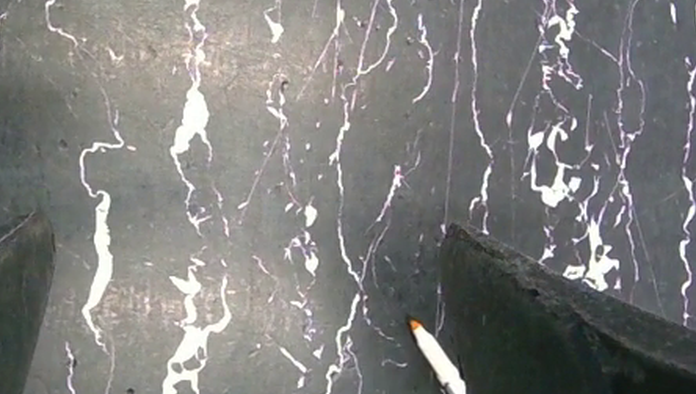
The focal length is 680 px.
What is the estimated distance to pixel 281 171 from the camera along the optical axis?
29.6 centimetres

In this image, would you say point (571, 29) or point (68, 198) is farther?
point (571, 29)

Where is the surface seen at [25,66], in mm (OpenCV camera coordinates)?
(-124, -50, 244)

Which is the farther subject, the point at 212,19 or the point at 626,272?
the point at 626,272

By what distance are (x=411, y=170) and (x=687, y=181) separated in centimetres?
17.2

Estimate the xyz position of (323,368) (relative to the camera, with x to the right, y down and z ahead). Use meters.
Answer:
(-0.012, 0.078, 0.319)

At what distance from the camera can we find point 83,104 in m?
0.255

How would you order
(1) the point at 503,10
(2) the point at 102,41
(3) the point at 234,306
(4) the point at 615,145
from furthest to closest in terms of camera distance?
(4) the point at 615,145 → (1) the point at 503,10 → (3) the point at 234,306 → (2) the point at 102,41

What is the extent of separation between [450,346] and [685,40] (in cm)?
20.7

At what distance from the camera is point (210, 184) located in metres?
0.283

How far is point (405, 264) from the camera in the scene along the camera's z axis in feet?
1.079

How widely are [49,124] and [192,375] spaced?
0.123 metres

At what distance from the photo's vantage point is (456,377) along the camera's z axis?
1.124 feet

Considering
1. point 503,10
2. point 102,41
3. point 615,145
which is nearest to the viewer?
point 102,41

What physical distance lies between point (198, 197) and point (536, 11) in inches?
7.42

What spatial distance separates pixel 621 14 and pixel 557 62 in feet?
0.153

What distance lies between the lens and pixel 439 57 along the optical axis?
0.321 metres

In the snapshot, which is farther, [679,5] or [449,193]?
[679,5]

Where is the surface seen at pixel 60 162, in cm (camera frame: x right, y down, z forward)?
(-11.3, -1.3, 25.5)

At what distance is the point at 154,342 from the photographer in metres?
0.283

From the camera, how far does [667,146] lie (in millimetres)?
388

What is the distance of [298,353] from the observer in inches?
12.30
